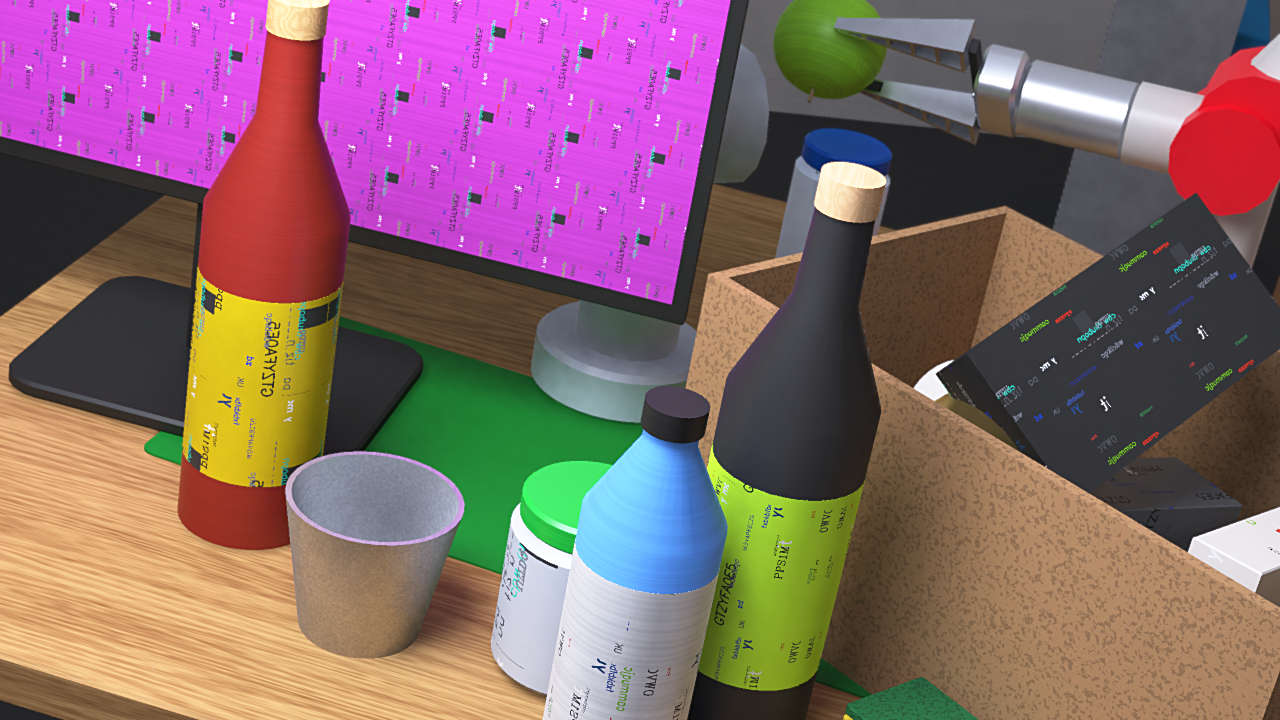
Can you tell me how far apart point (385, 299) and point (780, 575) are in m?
0.524

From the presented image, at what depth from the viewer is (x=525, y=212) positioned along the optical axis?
1254 mm

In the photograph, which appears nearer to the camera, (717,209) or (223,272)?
(223,272)

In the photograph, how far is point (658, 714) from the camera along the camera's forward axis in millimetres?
1024

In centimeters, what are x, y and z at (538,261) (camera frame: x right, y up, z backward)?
(-5.9, 5.7, -126.5)

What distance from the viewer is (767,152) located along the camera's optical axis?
4153 millimetres

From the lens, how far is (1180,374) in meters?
1.126

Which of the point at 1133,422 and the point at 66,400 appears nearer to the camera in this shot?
the point at 1133,422

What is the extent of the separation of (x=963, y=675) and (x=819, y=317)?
0.725 ft

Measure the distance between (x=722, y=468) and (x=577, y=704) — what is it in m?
0.131

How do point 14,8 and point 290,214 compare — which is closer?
point 290,214

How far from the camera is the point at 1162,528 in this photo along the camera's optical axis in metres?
1.181

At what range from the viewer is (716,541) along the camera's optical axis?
996mm

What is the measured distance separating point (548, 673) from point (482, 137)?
0.323 meters

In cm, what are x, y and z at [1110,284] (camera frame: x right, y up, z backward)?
(24.4, 3.9, -113.0)

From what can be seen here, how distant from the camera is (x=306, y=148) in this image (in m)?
1.100

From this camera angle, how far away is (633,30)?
1195 millimetres
